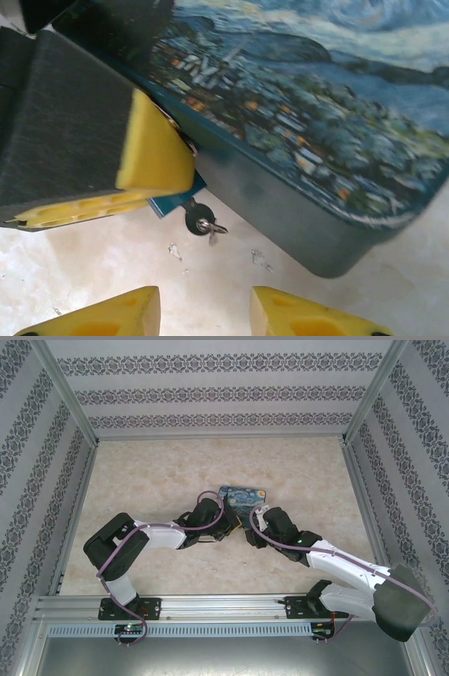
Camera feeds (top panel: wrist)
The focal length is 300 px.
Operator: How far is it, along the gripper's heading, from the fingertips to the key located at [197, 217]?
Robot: Roughly 40 mm.
